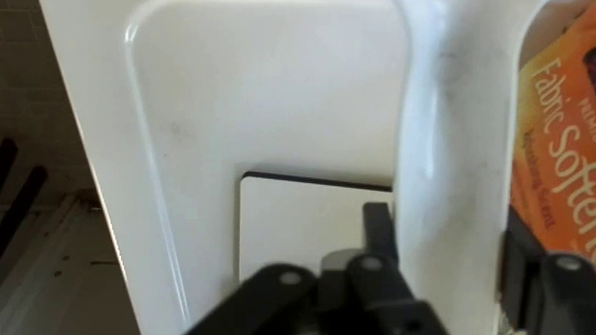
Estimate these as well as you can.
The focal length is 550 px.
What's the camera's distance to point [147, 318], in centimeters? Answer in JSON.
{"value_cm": 42.2}
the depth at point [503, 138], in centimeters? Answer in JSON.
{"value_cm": 14.3}
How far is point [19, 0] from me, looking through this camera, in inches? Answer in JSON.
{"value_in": 50.6}
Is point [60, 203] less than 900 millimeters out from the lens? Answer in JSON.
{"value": false}
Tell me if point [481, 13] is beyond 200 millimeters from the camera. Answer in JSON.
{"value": false}
